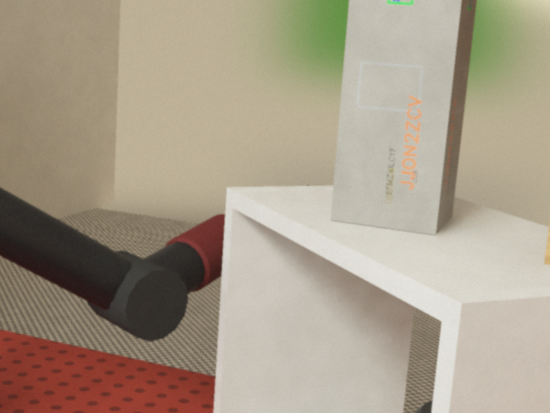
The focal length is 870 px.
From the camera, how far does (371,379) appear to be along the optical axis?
0.83m

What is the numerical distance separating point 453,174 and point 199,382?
17.16 inches

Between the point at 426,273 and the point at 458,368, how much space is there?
6.6 centimetres

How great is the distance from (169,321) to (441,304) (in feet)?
1.02

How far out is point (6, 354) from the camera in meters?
1.00

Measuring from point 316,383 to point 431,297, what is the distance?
347 mm

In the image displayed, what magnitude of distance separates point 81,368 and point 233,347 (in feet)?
0.95

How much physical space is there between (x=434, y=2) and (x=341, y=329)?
334 millimetres

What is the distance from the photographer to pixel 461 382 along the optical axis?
470mm

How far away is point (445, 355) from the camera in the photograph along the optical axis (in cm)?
47.2

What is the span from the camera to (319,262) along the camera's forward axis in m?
0.78

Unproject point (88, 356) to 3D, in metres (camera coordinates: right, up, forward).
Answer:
(-0.218, -0.176, 1.015)

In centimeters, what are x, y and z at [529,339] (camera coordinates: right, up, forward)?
(13.9, -7.3, 48.4)

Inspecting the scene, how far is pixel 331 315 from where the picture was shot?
0.80 metres

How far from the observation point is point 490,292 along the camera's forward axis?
1.585 ft

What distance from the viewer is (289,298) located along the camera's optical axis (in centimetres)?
77.6

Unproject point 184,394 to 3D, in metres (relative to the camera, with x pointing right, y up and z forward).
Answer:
(-0.097, -0.201, 0.933)

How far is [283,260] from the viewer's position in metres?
0.77
